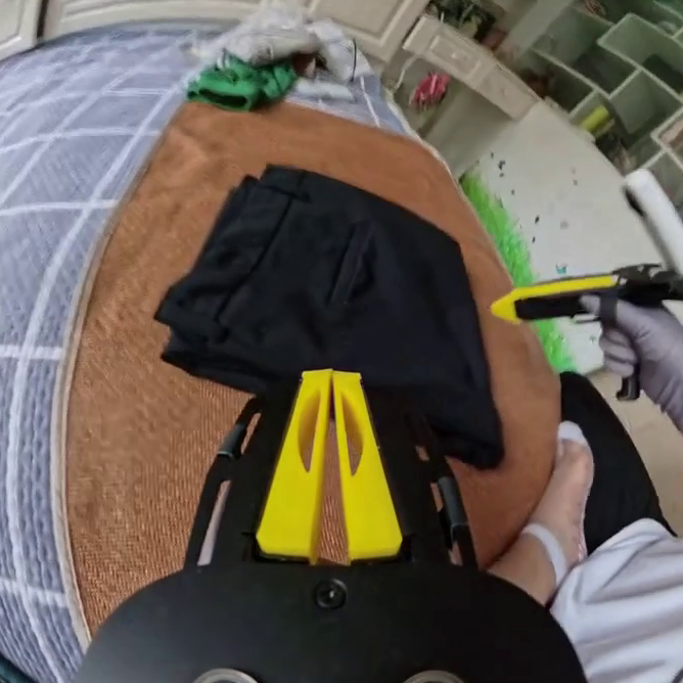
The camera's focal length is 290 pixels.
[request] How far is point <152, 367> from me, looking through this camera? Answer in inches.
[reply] 9.9 inches.
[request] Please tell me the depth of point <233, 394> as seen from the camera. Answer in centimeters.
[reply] 27.8 centimeters.
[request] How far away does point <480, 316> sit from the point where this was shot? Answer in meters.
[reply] 0.504 meters.
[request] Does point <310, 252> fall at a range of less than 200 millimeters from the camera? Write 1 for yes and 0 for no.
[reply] 0
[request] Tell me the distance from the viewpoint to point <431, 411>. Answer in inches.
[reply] 12.9 inches.
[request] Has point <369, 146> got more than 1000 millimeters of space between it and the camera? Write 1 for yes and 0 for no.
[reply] 0
